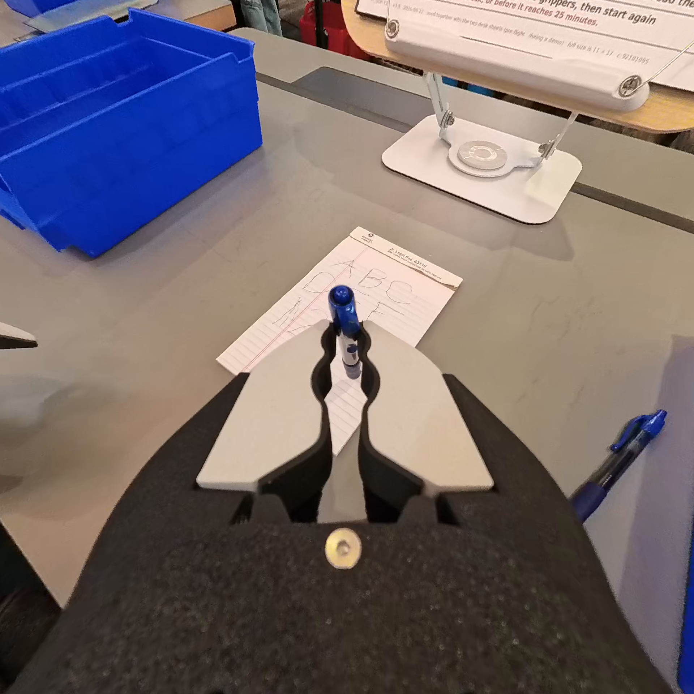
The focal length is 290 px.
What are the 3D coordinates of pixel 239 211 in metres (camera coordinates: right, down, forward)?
(-0.125, -0.157, 0.339)

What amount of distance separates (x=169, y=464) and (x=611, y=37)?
0.364 m

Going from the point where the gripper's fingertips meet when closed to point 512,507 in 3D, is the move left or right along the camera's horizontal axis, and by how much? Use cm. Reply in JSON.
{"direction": "right", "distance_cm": 3.4}

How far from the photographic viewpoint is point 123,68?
0.388 metres

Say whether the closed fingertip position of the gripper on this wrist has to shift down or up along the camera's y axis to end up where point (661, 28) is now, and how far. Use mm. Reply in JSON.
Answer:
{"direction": "up", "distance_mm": 204}

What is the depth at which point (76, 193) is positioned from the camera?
0.258 m

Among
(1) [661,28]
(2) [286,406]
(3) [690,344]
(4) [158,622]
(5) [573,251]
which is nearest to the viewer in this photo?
(4) [158,622]

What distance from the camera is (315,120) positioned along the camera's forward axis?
0.442m

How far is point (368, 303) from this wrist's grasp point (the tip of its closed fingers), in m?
0.134

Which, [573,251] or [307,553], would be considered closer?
[307,553]

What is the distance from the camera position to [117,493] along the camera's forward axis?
0.197 m

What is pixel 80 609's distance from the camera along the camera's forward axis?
45mm

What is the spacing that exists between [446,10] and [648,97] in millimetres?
171

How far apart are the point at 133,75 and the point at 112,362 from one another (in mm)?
423

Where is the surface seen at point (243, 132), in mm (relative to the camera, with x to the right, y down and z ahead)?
(-131, -272, 370)

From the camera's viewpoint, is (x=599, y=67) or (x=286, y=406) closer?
(x=286, y=406)

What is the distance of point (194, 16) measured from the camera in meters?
0.588

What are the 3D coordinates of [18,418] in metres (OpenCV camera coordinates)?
(-0.250, 0.054, 0.222)

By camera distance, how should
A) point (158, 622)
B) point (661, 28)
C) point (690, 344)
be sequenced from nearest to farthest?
1. point (158, 622)
2. point (661, 28)
3. point (690, 344)

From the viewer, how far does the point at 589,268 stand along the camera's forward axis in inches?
11.70

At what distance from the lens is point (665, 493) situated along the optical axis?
0.647 ft

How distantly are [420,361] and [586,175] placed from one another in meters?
0.454

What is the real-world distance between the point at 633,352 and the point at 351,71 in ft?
2.043

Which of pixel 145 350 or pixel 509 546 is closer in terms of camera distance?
pixel 509 546

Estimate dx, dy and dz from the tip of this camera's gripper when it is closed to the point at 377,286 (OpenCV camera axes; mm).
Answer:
(30, -48, 138)

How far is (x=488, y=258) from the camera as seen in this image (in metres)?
0.304

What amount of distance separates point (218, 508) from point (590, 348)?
1.009 feet
